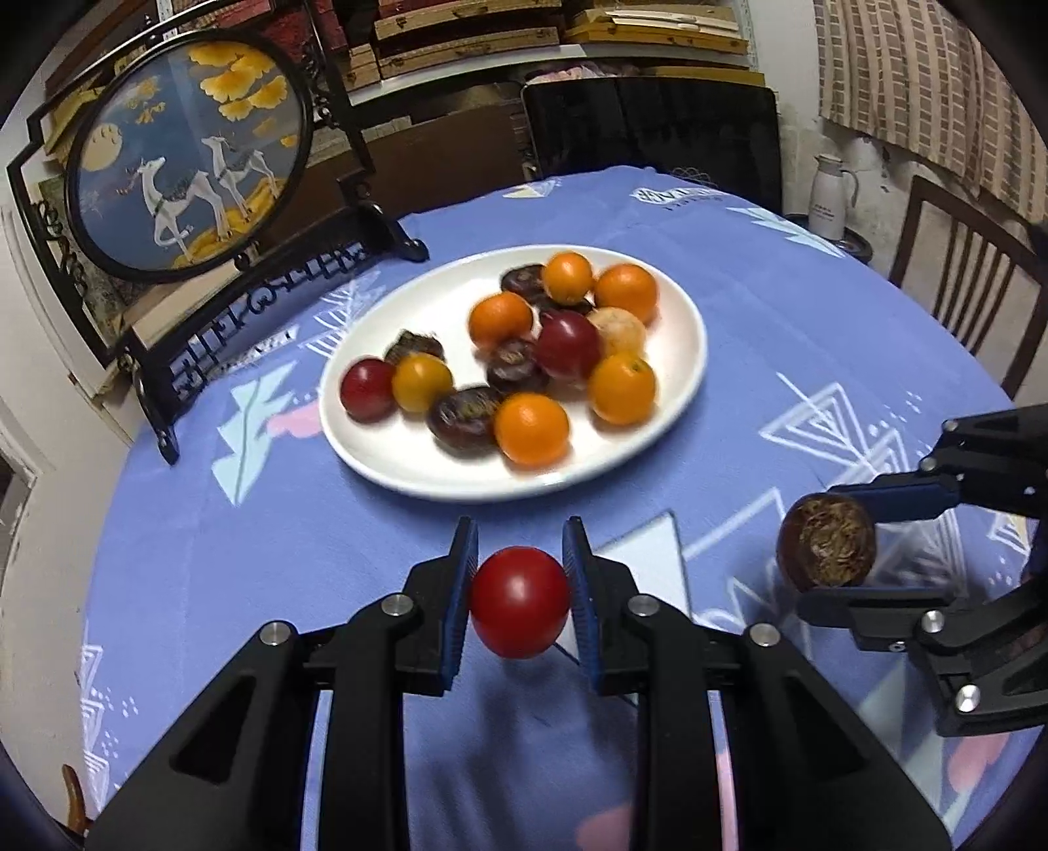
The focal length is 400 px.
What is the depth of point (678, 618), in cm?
7.2
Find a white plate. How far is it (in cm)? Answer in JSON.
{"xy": [394, 453], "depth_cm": 22.9}
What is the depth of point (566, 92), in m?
0.820
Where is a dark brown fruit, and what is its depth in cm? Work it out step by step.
Location: (460, 421)
Opposite edges: (457, 453), (467, 388)
Size in the image = √((467 - 457)² + (453 - 388)²) = 66 px
Real size ≈ 3.7 cm
Distance from the camera = focal length × real size / size in the image = 400 × 3.7 / 66 = 22.4 cm
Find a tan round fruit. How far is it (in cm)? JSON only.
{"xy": [623, 335], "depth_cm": 22.9}
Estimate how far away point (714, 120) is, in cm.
91.7
